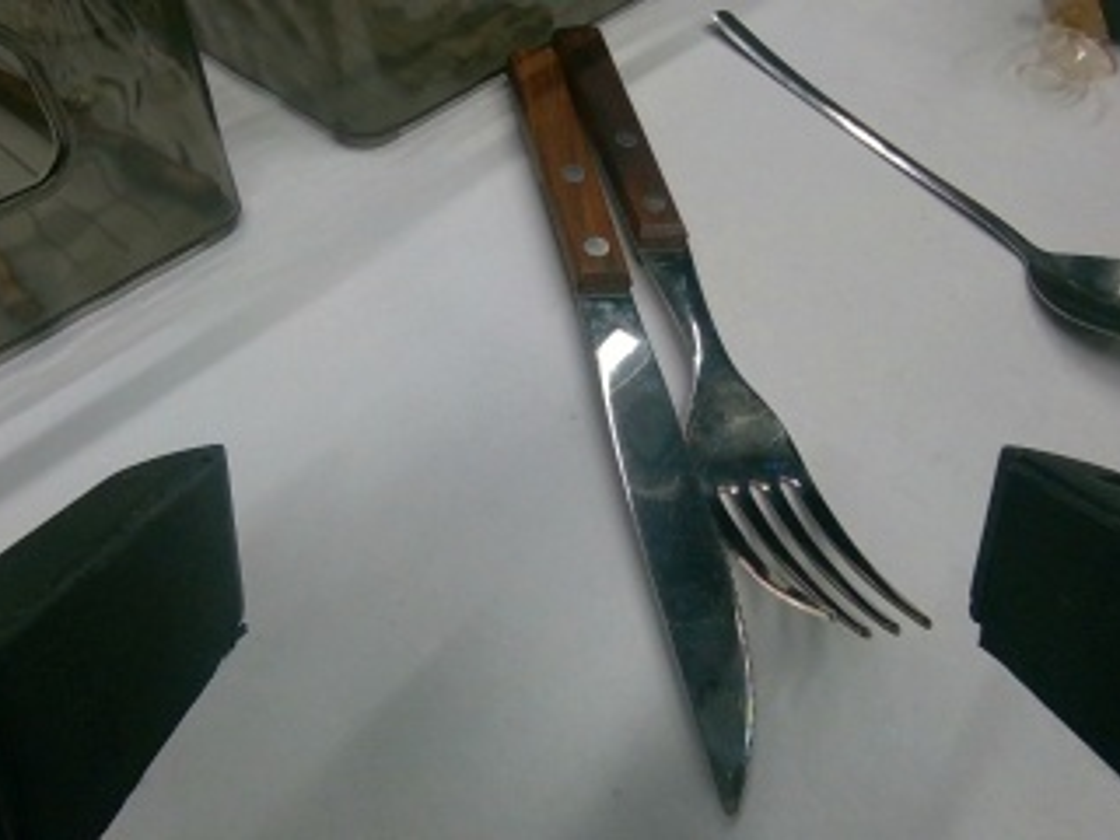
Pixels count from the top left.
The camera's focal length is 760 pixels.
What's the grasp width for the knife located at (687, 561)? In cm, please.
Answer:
~1.4 centimetres
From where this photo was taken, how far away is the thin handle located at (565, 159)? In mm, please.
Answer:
~197 millimetres
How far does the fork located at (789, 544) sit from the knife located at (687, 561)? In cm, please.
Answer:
~2.0 centimetres
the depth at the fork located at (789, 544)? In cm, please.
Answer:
~14.1 centimetres
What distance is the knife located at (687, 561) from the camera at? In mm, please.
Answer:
~137 millimetres
